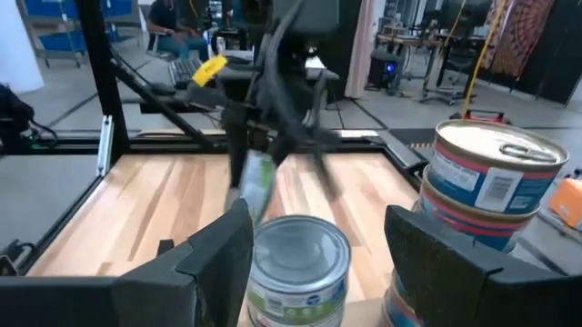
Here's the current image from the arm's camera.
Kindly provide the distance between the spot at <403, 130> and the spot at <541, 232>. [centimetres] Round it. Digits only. 172
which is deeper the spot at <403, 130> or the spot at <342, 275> spot at <403, 130>
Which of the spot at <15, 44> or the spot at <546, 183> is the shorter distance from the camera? spot at <546, 183>
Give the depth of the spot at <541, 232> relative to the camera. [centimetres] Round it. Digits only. 203
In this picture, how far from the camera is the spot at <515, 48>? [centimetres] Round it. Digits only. 517
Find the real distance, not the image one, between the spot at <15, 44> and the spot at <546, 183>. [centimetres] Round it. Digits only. 473
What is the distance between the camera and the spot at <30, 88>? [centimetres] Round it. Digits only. 352
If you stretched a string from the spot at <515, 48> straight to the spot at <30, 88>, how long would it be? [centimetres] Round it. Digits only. 738
